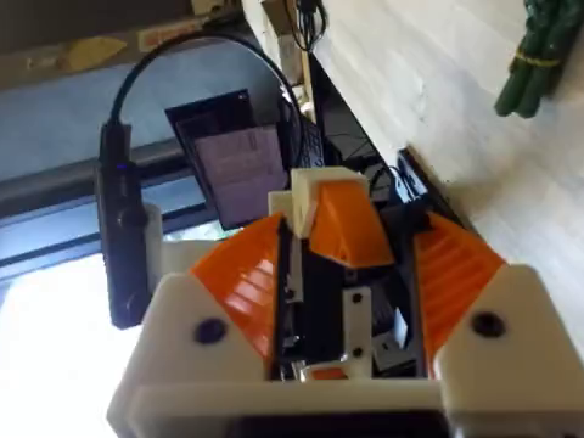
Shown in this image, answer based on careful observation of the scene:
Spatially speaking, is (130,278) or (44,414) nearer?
(130,278)

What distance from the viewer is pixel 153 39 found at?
10.276 feet

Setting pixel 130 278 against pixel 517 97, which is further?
pixel 130 278

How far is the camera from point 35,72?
2863mm

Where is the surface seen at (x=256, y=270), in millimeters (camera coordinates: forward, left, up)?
(139, 11, -16)

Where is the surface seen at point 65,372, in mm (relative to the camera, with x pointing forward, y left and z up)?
(2978, 1418, -969)

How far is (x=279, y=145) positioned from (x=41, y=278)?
265.9 cm

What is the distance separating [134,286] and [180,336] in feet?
0.708

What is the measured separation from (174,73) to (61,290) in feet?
5.427

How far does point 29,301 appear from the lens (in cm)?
316.2

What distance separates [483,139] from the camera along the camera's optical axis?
0.359 meters

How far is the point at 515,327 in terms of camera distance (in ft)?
0.353

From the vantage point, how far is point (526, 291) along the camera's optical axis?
0.118 metres

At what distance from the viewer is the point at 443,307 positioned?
0.392 ft

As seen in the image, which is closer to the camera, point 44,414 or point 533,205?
point 533,205

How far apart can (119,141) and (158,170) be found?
10.741ft

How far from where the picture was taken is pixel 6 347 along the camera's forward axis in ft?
9.943

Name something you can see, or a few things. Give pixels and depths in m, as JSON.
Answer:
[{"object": "vegetable", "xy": [545, 55], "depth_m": 0.243}]
